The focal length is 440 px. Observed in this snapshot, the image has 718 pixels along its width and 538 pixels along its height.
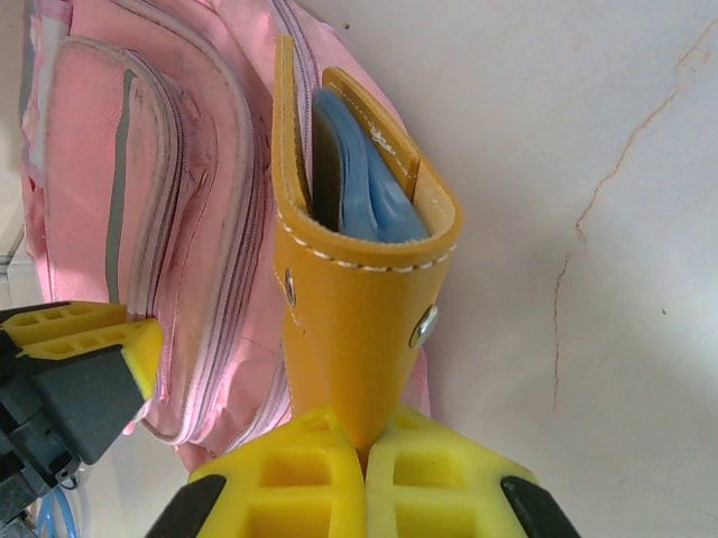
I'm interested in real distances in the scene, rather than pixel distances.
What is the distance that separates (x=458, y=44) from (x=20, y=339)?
259 mm

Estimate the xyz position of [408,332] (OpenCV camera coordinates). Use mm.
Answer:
(7, 9, 63)

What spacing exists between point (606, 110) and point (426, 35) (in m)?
0.108

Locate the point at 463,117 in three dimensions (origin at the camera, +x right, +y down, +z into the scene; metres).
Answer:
(0.056, -0.080, 0.232)

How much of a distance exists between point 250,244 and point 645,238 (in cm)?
17.5

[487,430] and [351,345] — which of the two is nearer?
[351,345]

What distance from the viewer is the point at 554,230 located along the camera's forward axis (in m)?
0.203

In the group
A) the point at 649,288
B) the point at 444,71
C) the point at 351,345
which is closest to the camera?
the point at 351,345

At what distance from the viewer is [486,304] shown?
0.224 m

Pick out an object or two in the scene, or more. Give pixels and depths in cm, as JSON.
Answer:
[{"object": "yellow leather wallet", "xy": [357, 296], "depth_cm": 5.8}]

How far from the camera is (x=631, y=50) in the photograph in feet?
0.604

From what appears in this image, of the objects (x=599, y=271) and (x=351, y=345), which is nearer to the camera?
(x=351, y=345)

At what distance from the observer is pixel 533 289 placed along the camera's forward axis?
20.9 centimetres

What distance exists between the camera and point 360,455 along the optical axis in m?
0.070

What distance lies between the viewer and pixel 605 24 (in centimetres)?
19.0

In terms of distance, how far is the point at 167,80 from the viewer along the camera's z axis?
0.222 metres

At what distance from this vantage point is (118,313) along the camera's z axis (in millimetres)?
234

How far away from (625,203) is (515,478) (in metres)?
0.163
